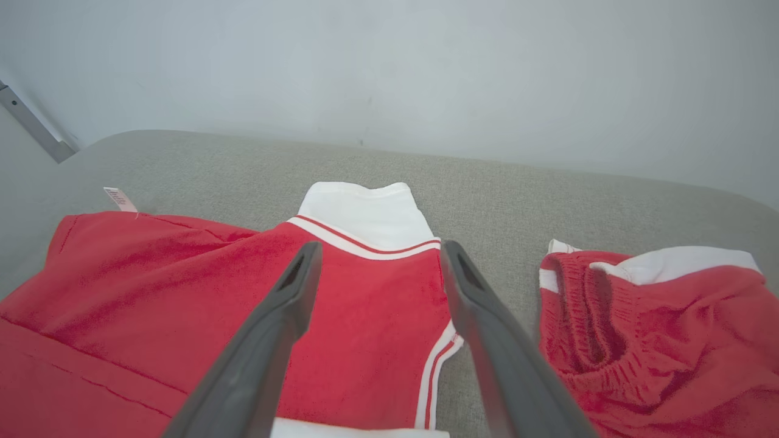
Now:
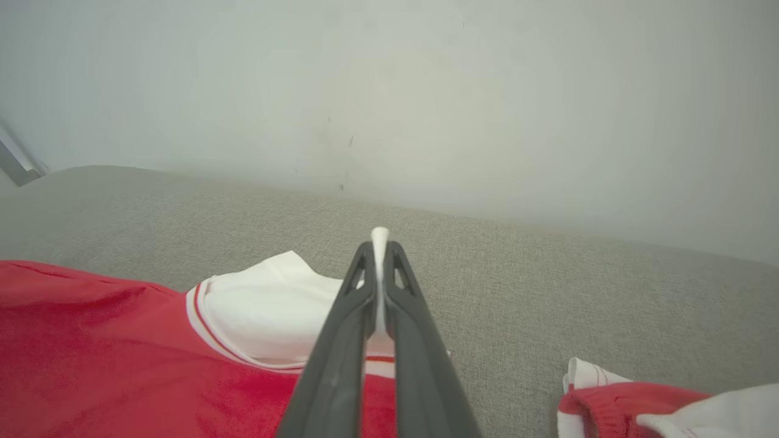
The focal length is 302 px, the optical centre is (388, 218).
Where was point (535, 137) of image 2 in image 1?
[534, 90]
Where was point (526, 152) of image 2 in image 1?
[526, 104]
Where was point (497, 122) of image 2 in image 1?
[501, 78]
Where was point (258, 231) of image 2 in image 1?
[309, 173]
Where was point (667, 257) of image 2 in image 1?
[637, 184]
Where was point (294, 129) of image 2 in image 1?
[320, 90]
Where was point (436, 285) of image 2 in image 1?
[454, 204]
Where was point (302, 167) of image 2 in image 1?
[326, 126]
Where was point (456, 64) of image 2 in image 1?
[466, 27]
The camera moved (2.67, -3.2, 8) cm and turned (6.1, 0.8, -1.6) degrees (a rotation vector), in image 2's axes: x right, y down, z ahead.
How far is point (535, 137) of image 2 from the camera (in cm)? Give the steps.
In image 1: (534, 90)
Lens distortion: small
Corrected for the turn = (534, 90) rotated by (-6.1, -0.8, 1.6) degrees = (526, 131)
Shift in x = 526 - 535 = -9 px, too small to triangulate
Estimated depth ≈ 38.8 cm
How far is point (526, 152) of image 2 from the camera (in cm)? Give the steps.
In image 1: (526, 104)
Lens distortion: small
Corrected for the turn = (526, 104) rotated by (-6.1, -0.8, 1.6) degrees = (519, 144)
Shift in y = 144 - 152 = -8 px, too small to triangulate
Estimated depth ≈ 40.3 cm
